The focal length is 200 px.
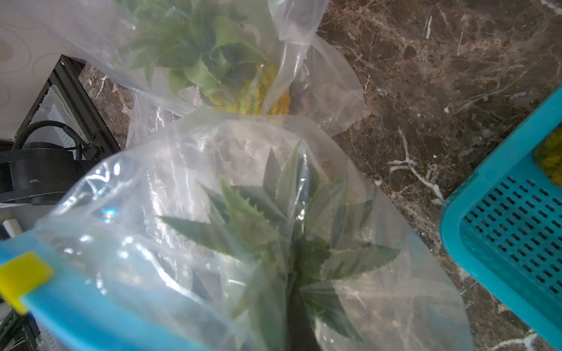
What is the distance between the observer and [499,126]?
240 mm

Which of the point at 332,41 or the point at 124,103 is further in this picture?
the point at 124,103

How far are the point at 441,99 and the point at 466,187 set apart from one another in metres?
0.147

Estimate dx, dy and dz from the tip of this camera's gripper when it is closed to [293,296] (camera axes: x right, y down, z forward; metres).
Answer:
(0.005, -0.006, -0.019)

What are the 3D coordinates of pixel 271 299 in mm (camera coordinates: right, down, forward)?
(-3, 43, 73)

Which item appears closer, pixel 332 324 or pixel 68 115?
pixel 332 324

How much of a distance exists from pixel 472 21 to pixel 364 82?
0.138 metres

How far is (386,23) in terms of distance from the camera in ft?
0.897

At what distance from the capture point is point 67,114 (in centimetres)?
45.9

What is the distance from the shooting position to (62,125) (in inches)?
17.83

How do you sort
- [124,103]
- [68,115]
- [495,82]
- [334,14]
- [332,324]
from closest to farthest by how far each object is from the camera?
1. [332,324]
2. [495,82]
3. [334,14]
4. [124,103]
5. [68,115]

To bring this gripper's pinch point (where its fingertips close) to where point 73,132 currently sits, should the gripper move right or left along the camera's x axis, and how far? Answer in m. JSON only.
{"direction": "left", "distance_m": 0.465}

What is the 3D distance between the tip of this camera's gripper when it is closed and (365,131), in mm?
249

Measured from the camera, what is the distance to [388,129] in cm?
27.5

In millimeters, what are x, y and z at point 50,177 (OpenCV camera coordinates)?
(-355, 4, 303)

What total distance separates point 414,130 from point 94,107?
2.077 feet

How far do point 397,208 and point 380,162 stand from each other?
6.3cm

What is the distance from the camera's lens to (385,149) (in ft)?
0.906

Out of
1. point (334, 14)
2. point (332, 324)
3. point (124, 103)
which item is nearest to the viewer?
point (332, 324)

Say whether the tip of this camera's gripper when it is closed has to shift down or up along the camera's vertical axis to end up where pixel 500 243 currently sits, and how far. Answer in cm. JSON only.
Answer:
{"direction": "down", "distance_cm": 2.8}

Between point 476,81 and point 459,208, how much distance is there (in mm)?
184

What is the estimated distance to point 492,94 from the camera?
242mm

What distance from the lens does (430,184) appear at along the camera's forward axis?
10.30 inches

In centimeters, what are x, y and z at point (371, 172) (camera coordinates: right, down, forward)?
(13.2, -0.2, 28.2)

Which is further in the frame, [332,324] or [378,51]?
[378,51]

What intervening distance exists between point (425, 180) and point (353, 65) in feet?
0.591

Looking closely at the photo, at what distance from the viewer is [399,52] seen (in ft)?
0.883
